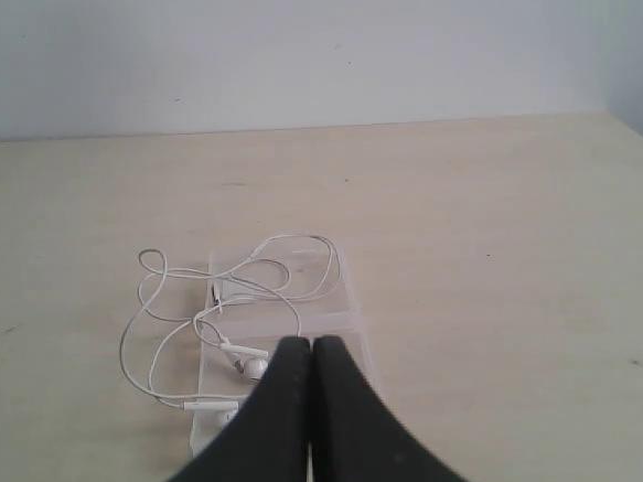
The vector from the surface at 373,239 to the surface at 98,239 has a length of 24.7 cm.
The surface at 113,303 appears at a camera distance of 41.9 cm.
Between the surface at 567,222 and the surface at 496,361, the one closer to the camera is the surface at 496,361.
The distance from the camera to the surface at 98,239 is 48.8 cm.
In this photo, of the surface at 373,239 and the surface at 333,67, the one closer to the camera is the surface at 373,239.
